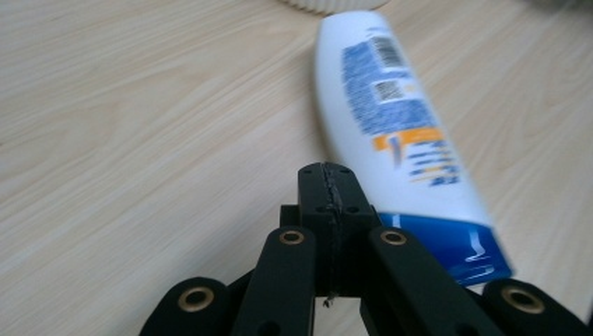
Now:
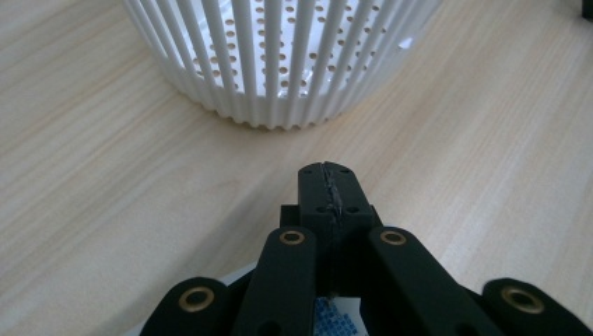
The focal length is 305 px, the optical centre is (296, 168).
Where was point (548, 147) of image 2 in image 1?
[488, 48]
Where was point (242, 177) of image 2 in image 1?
[299, 31]
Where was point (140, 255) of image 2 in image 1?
[240, 53]
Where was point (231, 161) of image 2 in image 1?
[293, 24]
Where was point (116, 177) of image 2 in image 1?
[228, 21]
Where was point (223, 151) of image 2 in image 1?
[288, 20]
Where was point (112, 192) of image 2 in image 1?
[225, 26]
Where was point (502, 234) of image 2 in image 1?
[454, 79]
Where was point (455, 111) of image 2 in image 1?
[430, 24]
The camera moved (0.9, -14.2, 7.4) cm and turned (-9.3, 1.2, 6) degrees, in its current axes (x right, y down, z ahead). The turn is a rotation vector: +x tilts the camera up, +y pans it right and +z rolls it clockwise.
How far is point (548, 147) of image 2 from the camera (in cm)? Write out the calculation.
Same point in image 1: (488, 48)
Lens distortion: small
Without the rotation = (488, 48) rotated by (9.3, -1.2, -6) degrees = (478, -33)
Shift in y = -33 - 147 = -180 px
Pixels from centre = -33 - 168 = -201 px
Depth = (focal length * move down - pixels from centre * move ahead) / shift = (305 * (-14.2) - (-201) * 7.4) / (-180) = (-4331 - (-1487.4)) / (-180) = -2843.6 / (-180) = 15.8 cm
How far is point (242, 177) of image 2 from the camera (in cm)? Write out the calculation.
Same point in image 1: (299, 31)
Lens distortion: small
Without the rotation = (299, 31) rotated by (9.3, -1.2, -6) degrees = (274, -33)
Shift in y = -33 - 177 = -210 px
Pixels from centre = -33 - 168 = -201 px
Depth = (focal length * move down - pixels from centre * move ahead) / shift = (305 * (-14.2) - (-201) * 7.4) / (-210) = (-4331 - (-1487.4)) / (-210) = -2843.6 / (-210) = 13.5 cm
